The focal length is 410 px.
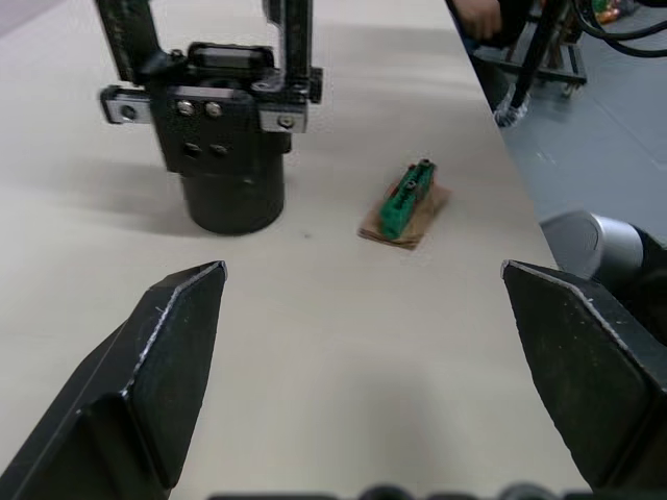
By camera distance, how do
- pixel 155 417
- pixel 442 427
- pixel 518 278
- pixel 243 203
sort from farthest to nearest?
pixel 243 203 > pixel 442 427 > pixel 518 278 > pixel 155 417

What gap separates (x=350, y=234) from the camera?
0.19 meters

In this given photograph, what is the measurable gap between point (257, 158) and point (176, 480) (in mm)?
113

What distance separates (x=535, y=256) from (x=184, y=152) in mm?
155

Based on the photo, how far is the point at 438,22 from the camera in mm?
403

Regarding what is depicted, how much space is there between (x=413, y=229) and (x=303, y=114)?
0.243 feet

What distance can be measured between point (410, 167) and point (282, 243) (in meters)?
0.08

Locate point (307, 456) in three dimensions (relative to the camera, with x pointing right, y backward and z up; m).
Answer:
(-0.007, -0.125, -0.064)

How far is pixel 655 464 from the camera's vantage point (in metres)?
0.06

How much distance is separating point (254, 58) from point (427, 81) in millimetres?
182

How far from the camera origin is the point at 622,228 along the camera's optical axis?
0.34 meters

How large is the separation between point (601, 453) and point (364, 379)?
3.28 inches

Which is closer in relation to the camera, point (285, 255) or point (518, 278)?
point (518, 278)

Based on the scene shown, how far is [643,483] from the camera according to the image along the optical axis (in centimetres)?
6.0

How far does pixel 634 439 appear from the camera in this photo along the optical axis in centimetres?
6.0

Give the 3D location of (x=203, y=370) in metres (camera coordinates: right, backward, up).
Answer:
(-0.027, -0.086, -0.026)

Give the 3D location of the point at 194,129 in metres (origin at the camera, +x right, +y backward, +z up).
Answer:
(-0.048, -0.144, 0.041)

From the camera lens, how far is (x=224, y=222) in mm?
182

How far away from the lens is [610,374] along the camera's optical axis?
0.06 metres

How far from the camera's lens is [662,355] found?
0.200 ft

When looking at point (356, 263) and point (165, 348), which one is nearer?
point (165, 348)

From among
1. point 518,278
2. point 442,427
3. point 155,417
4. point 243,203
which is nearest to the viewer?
point 155,417
